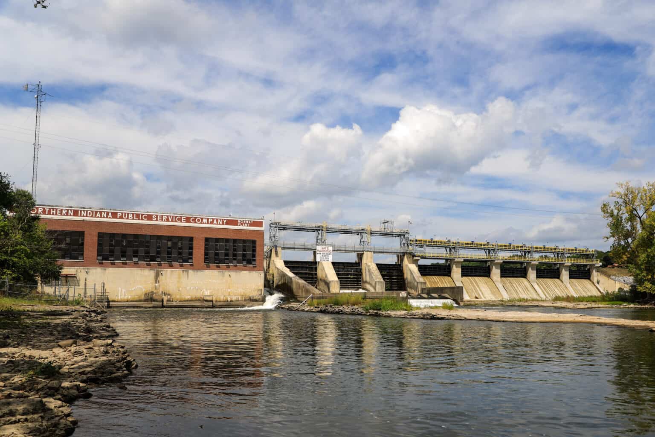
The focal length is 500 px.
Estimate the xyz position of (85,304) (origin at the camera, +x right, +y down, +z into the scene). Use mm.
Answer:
(-25288, 9023, 51938)

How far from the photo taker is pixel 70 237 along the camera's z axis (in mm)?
65000

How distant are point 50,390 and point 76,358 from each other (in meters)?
4.74

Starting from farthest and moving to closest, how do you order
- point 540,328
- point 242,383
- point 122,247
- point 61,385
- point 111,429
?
1. point 122,247
2. point 540,328
3. point 242,383
4. point 61,385
5. point 111,429

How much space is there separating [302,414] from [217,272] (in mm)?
61474

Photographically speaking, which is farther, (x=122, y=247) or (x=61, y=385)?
(x=122, y=247)

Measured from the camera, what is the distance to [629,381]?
1658 centimetres

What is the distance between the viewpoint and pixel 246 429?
11.1 meters

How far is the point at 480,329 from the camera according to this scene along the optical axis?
3669 cm

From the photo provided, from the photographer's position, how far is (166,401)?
13.4 metres

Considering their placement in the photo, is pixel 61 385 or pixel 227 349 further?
pixel 227 349

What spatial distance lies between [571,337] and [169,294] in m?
53.1

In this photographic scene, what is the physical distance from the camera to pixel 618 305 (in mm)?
77250

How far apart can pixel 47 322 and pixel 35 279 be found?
28.7 m

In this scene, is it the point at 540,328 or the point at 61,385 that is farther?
the point at 540,328

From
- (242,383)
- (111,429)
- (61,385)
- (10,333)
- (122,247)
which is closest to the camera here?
(111,429)

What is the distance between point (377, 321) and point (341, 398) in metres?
31.0

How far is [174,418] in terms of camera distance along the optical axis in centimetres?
1181

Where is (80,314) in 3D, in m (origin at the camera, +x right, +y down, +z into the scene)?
(-18.30, 7.09, 36.81)

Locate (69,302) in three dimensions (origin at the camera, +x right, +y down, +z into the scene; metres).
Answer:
(-25.75, 8.36, 49.56)

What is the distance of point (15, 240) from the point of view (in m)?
32.6

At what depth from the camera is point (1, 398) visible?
10.9 metres

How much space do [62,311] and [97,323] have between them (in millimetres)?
6084
